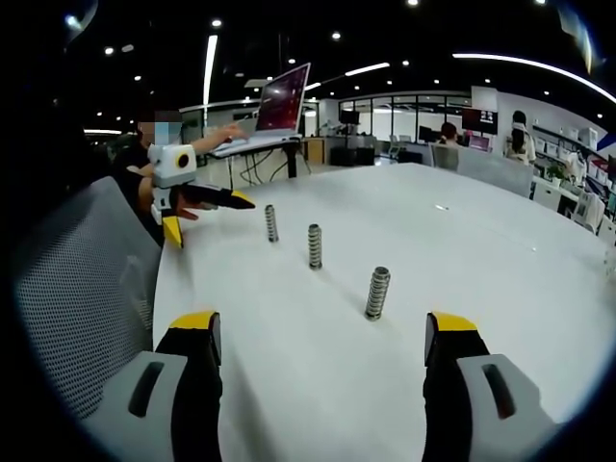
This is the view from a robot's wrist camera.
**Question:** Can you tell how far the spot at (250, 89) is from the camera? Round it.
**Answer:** Around 455 cm

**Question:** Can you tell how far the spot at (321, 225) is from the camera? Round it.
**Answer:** Around 37 cm

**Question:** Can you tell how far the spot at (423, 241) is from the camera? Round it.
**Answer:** Around 31 cm

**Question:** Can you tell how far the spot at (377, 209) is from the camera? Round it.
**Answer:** Around 44 cm

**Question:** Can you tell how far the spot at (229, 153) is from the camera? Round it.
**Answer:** Around 47 cm

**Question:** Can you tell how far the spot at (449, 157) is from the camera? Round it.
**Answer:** Around 186 cm

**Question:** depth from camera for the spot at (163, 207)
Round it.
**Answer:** Around 23 cm

